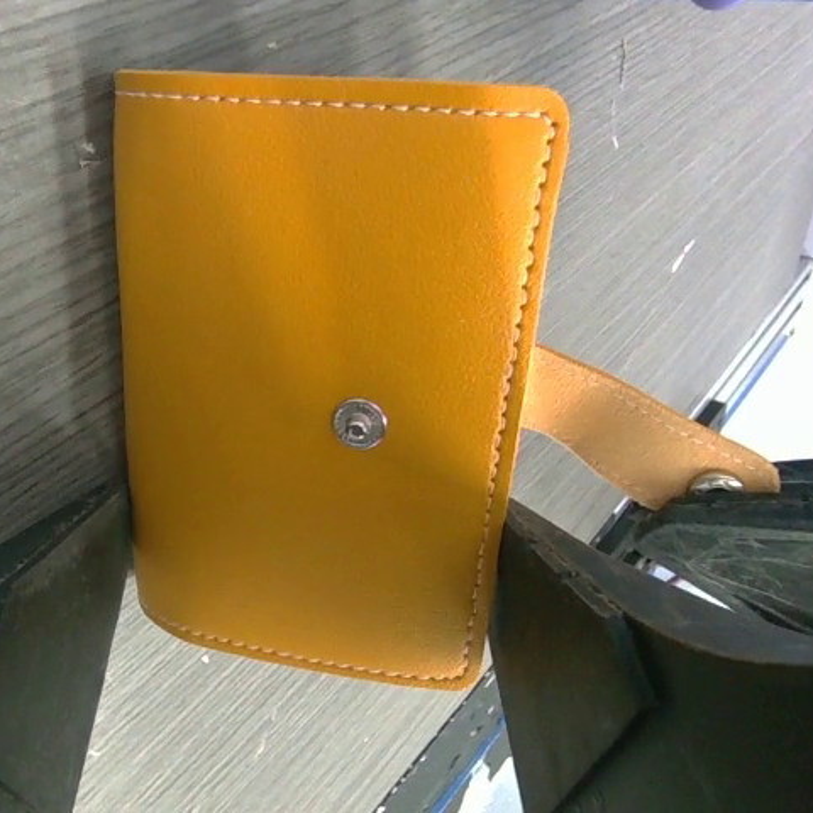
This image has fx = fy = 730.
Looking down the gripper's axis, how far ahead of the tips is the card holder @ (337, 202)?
About 1.2 centimetres

